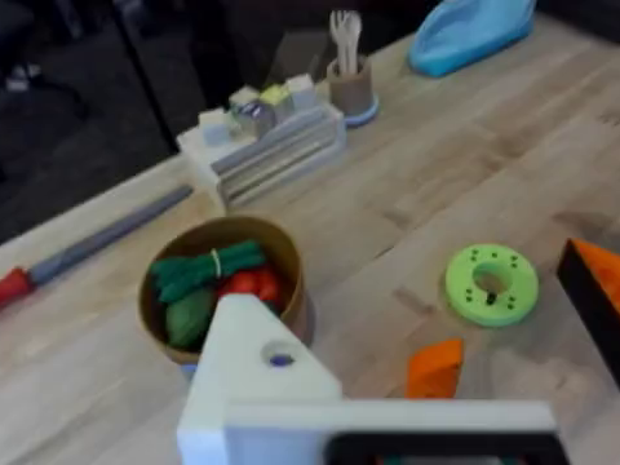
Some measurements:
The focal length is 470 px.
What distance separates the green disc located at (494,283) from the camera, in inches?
about 18.3in
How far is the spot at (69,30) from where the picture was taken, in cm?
about 282.1cm
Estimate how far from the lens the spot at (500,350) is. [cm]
about 42.0cm
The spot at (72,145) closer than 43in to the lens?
no
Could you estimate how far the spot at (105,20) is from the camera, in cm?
about 296.8cm
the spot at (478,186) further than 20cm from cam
yes
